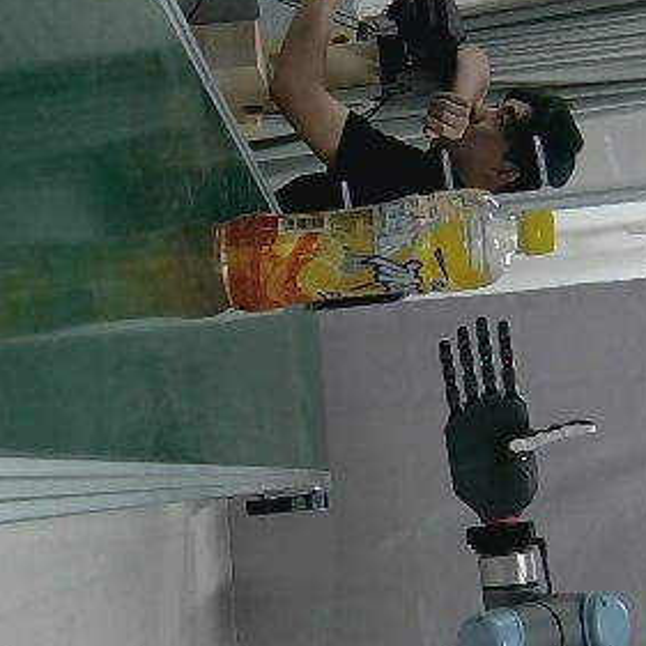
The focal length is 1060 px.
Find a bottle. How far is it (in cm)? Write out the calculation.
Position in the image: (410, 258)
Edge pixels: (382, 202), (393, 294)
Span in the image = √((393 − 382)² + (294 − 202)²) = 93 px
True span ≈ 6.5 cm
Distance = focal length × true span ÷ span in the image = 1060 × 6.5 ÷ 93 = 74.1 cm
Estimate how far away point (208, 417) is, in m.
0.64
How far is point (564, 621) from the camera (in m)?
1.24
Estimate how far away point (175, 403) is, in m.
0.55
